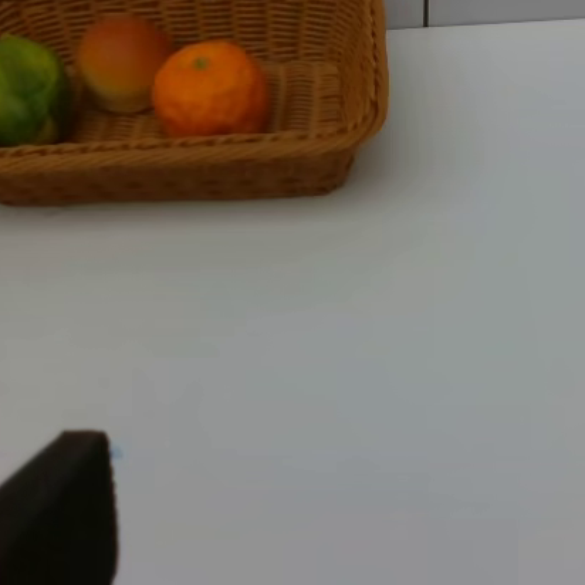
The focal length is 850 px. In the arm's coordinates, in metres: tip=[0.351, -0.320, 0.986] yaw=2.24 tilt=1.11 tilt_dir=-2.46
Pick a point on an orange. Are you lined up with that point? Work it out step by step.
Orange: at (210, 90)
Where the gripper would land if lowered straight down: below the image
Gap right in the image ≈ -0.088 m
Gap up in the image ≈ 0.373 m
Image right, in the arm's axes = (cos(yaw), sin(yaw)) = (cos(2.24), sin(2.24)) = (-0.620, 0.784)
Image up, in the arm's axes = (-sin(yaw), cos(yaw)) = (-0.784, -0.620)
Move = gap right · image right + gap up · image up = -0.088 · (-0.620, 0.784) + 0.373 · (-0.784, -0.620) = (-0.238, -0.300) m
New position = tip + move = (0.351, -0.320) + (-0.238, -0.300) = (0.113, -0.620) m
Distance to move = √((-0.238)² + (-0.300)²) = 0.383 m
Lined up (within 0.02 m)? 0.383 ≥ 0.02, so no
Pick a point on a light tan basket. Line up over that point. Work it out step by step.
Light tan basket: at (165, 168)
Where the gripper would land if lowered straight down: below the image
Gap right in the image ≈ -0.112 m
Gap up in the image ≈ 0.318 m
Image right, in the arm's axes = (cos(yaw), sin(yaw)) = (cos(2.24), sin(2.24)) = (-0.620, 0.784)
Image up, in the arm's axes = (-sin(yaw), cos(yaw)) = (-0.784, -0.620)
Move = gap right · image right + gap up · image up = -0.112 · (-0.620, 0.784) + 0.318 · (-0.784, -0.620) = (-0.180, -0.285) m
New position = tip + move = (0.351, -0.320) + (-0.180, -0.285) = (0.171, -0.605) m
Distance to move = √((-0.180)² + (-0.285)²) = 0.337 m
Lined up before moving (within 0.02 m)? 0.337 ≥ 0.02, so no
